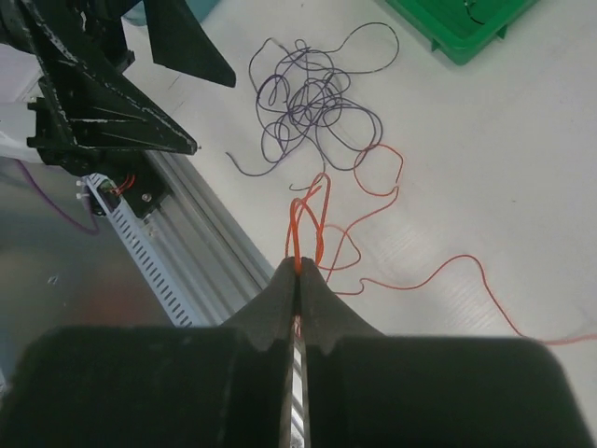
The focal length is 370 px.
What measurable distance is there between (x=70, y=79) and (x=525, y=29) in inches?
18.48

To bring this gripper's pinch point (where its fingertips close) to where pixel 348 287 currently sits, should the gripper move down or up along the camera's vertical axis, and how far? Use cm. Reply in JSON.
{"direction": "down", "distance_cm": 5.8}

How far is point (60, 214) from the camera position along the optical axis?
619mm

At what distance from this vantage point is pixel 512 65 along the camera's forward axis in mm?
418

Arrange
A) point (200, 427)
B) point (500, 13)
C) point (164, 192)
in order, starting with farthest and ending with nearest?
point (164, 192) > point (500, 13) > point (200, 427)

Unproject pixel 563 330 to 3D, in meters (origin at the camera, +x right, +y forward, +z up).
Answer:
(0.270, 0.368, -0.110)

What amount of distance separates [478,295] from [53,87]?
1.374ft

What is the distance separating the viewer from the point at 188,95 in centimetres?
55.9

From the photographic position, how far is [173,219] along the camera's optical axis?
53.8cm

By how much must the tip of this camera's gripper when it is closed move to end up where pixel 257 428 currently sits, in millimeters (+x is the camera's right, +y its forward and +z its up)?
(-5, -97, -13)

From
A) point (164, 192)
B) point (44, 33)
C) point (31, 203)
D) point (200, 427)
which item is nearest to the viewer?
point (200, 427)

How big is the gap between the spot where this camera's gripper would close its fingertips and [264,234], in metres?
0.339

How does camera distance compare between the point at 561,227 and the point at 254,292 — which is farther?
the point at 254,292

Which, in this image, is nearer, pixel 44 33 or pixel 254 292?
pixel 44 33

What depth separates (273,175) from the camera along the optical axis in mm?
491

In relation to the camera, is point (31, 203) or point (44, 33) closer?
point (44, 33)

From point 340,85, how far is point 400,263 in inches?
9.60

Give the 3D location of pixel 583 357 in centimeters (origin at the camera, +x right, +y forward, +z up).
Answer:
(28.4, 36.0, -13.5)

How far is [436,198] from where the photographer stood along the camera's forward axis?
0.423m

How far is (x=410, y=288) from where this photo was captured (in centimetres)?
41.8

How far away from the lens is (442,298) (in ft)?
1.331

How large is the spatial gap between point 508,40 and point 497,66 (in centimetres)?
3.3

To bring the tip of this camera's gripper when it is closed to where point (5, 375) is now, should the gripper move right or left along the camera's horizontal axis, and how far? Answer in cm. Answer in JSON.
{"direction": "left", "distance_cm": 2.5}

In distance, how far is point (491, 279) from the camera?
0.394m

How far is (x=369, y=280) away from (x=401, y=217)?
83 mm

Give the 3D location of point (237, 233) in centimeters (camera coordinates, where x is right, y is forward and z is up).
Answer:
(-8.7, 49.9, -1.3)

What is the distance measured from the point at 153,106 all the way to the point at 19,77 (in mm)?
649
